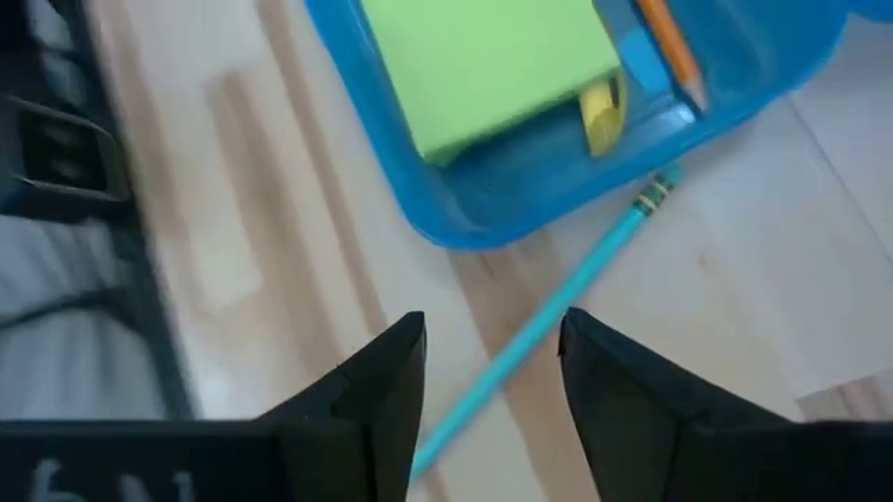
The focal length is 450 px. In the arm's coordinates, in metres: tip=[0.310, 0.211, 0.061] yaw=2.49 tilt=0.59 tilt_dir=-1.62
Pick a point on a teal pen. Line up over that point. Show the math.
Teal pen: at (532, 335)
Where the gripper would land: (540, 321)
Error right in the image ~ -0.004 m
Error up in the image ~ -0.005 m
Image right, in the arm's axes = (cos(yaw), sin(yaw)) = (cos(2.49), sin(2.49)) = (-0.795, 0.606)
Image up, in the arm's axes = (-sin(yaw), cos(yaw)) = (-0.606, -0.795)
Move = error right * image right + error up * image up = -0.004 * (-0.795, 0.606) + (-0.005) * (-0.606, -0.795) = (0.006, 0.002) m
Goal = tip + move = (0.310, 0.211) + (0.006, 0.002) = (0.316, 0.213) m
Length of the move = sqrt(0.006**2 + 0.002**2) = 0.006 m
Lined up before the move (within 0.02 m)? 0.006 < 0.02, so yes
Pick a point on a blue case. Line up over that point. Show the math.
Blue case: at (522, 179)
Where the gripper would land: (540, 321)
Error right in the image ~ -0.006 m
Error up in the image ~ 0.054 m
Image right, in the arm's axes = (cos(yaw), sin(yaw)) = (cos(2.49), sin(2.49)) = (-0.795, 0.606)
Image up, in the arm's axes = (-sin(yaw), cos(yaw)) = (-0.606, -0.795)
Move = error right * image right + error up * image up = -0.006 * (-0.795, 0.606) + 0.054 * (-0.606, -0.795) = (-0.028, -0.047) m
Goal = tip + move = (0.310, 0.211) + (-0.028, -0.047) = (0.282, 0.164) m
Length of the move = sqrt((-0.028)**2 + (-0.047)**2) = 0.055 m
Lined up before the move (within 0.02 m)? 0.055 >= 0.02, so no
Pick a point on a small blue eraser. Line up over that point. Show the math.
Small blue eraser: at (639, 56)
Where the gripper would land: (540, 321)
Error right in the image ~ 0.039 m
Error up in the image ~ 0.098 m
Image right, in the arm's axes = (cos(yaw), sin(yaw)) = (cos(2.49), sin(2.49)) = (-0.795, 0.606)
Image up, in the arm's axes = (-sin(yaw), cos(yaw)) = (-0.606, -0.795)
Move = error right * image right + error up * image up = 0.039 * (-0.795, 0.606) + 0.098 * (-0.606, -0.795) = (-0.090, -0.054) m
Goal = tip + move = (0.310, 0.211) + (-0.090, -0.054) = (0.220, 0.157) m
Length of the move = sqrt((-0.090)**2 + (-0.054)**2) = 0.105 m
Lined up before the move (within 0.02 m)? 0.105 >= 0.02, so no
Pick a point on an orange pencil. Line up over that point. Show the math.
Orange pencil: at (687, 69)
Where the gripper would land: (540, 321)
Error right in the image ~ 0.053 m
Error up in the image ~ 0.090 m
Image right, in the arm's axes = (cos(yaw), sin(yaw)) = (cos(2.49), sin(2.49)) = (-0.795, 0.606)
Image up, in the arm's axes = (-sin(yaw), cos(yaw)) = (-0.606, -0.795)
Move = error right * image right + error up * image up = 0.053 * (-0.795, 0.606) + 0.090 * (-0.606, -0.795) = (-0.097, -0.039) m
Goal = tip + move = (0.310, 0.211) + (-0.097, -0.039) = (0.213, 0.172) m
Length of the move = sqrt((-0.097)**2 + (-0.039)**2) = 0.105 m
Lined up before the move (within 0.02 m)? 0.105 >= 0.02, so no
